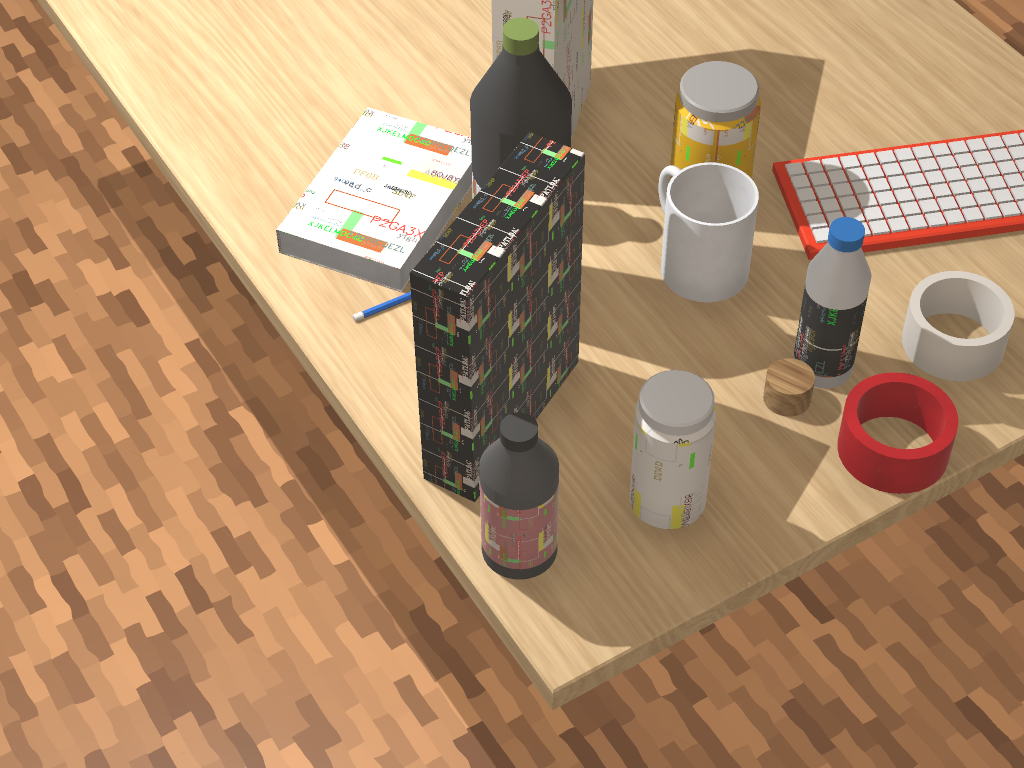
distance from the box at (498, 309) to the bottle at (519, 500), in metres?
Approx. 0.15 meters

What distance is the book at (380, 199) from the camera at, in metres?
Approx. 1.82 meters

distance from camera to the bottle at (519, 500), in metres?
Approx. 1.48 meters

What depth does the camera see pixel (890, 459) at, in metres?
Approx. 1.59 meters

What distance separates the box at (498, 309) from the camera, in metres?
Approx. 1.49 meters

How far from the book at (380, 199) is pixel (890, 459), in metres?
Approx. 0.56 meters

